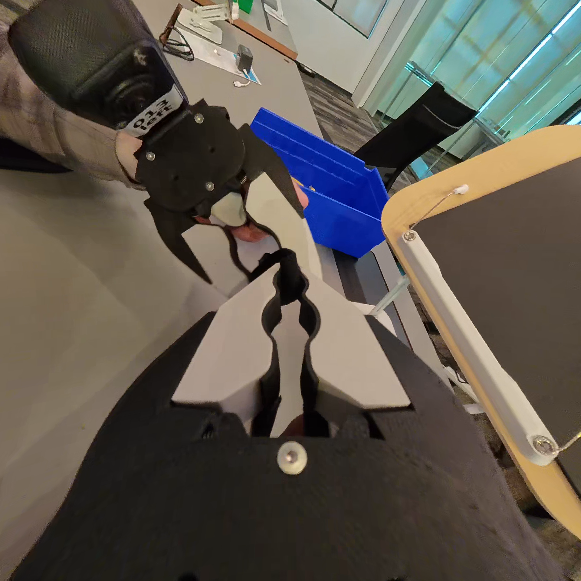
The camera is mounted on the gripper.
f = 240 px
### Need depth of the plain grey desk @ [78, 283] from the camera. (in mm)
Approx. 257 millimeters.

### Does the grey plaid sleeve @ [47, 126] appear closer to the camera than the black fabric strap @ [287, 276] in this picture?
No.

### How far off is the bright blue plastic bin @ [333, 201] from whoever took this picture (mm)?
Approx. 386 millimeters.

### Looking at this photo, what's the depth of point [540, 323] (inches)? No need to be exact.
Approx. 8 inches.

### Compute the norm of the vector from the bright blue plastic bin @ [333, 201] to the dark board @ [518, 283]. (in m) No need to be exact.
Approx. 0.25 meters.

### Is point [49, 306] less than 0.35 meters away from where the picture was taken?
Yes.

